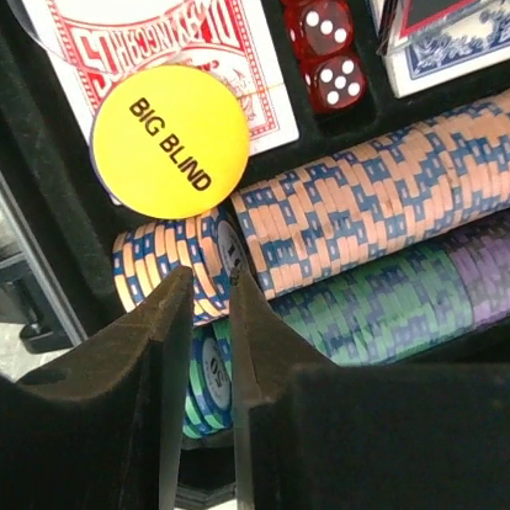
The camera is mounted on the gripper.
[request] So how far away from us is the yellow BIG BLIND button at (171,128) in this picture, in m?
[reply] approx. 0.162m
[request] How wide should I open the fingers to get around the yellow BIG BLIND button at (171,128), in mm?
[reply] approx. 47mm
